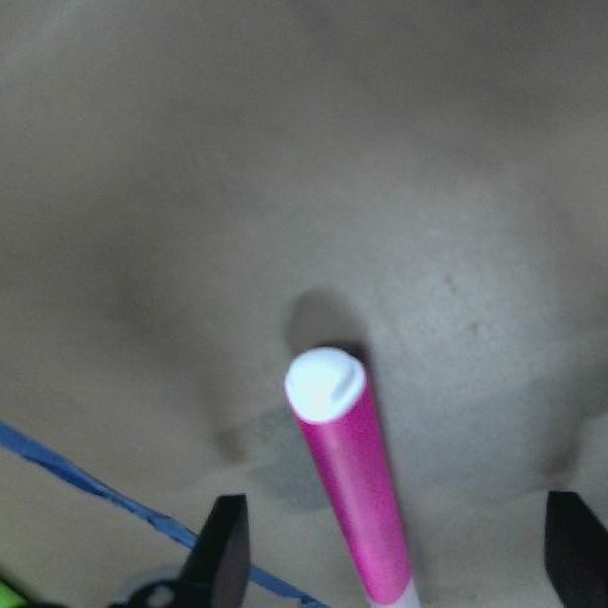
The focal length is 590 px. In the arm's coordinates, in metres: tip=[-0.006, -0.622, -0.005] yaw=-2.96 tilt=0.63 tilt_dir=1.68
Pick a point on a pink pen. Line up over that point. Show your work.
Pink pen: pixel (328, 385)
Where the gripper would land: (395, 520)
Error right in the image: about -0.014 m
Error up in the image: about 0.069 m
Image right, in the arm's axes = (cos(yaw), sin(yaw)) = (cos(-2.96), sin(-2.96)) = (-0.984, -0.181)
Image up, in the arm's axes = (-sin(yaw), cos(yaw)) = (0.181, -0.984)
Move = error right * image right + error up * image up = -0.014 * (-0.984, -0.181) + 0.069 * (0.181, -0.984) = (0.026, -0.065) m
Target = tip + move = (-0.006, -0.622) + (0.026, -0.065) = (0.020, -0.687) m
Length of the move = sqrt(0.026^2 + (-0.065)^2) = 0.070 m
Lined up already (within 0.02 m)? 0.070 >= 0.02, so no
